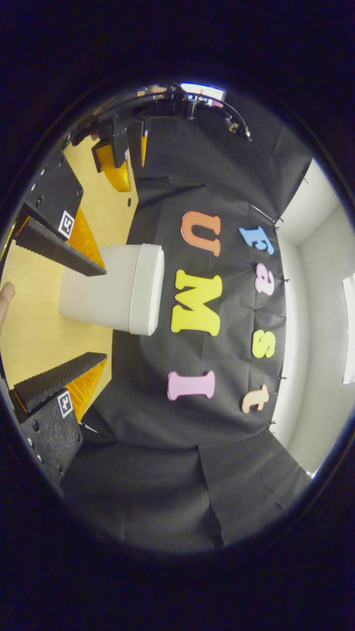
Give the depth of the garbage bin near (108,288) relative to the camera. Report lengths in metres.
0.305
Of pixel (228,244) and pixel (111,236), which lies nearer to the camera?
pixel (111,236)
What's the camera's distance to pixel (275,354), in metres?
0.881
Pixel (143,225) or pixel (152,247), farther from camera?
pixel (143,225)
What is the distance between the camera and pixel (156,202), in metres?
0.831
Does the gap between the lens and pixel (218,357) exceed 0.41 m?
Yes.
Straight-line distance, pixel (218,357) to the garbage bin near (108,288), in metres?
0.768
